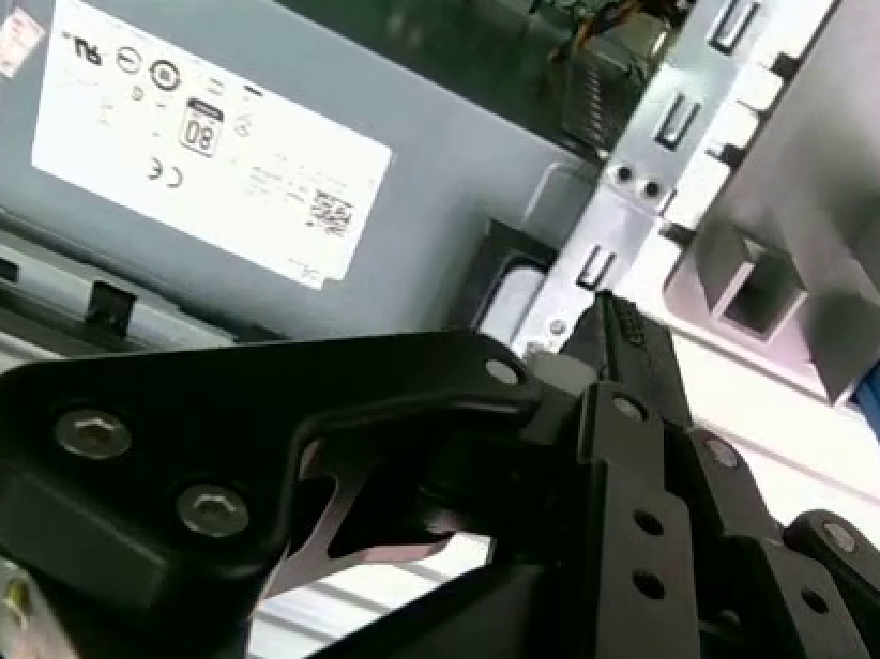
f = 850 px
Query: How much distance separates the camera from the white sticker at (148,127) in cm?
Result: roughly 19.6 centimeters
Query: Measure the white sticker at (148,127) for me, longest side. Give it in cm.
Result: roughly 7.7 centimeters
